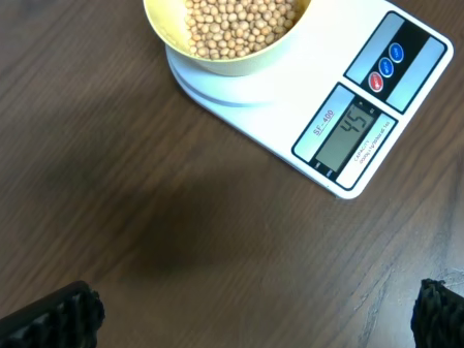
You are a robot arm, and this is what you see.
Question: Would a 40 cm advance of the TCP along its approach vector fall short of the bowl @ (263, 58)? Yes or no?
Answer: no

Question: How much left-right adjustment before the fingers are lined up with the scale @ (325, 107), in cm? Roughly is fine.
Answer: 5 cm right

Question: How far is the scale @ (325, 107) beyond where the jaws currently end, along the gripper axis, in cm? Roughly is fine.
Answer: approximately 19 cm

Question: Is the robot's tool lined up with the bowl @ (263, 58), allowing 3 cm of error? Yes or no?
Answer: no

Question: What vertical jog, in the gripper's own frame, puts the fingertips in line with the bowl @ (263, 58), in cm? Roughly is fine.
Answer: 5 cm up

